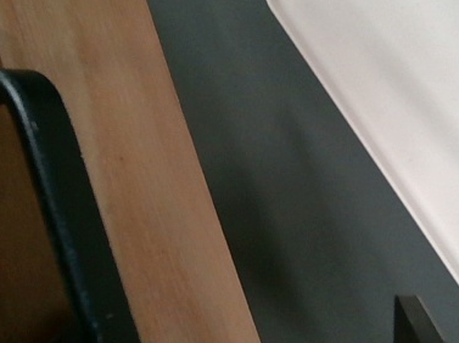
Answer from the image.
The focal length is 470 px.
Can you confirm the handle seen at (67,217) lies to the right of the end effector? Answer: no
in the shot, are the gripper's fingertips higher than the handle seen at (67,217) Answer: no
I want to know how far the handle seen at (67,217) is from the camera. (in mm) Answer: 110 millimetres
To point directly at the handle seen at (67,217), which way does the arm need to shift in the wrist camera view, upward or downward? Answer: up
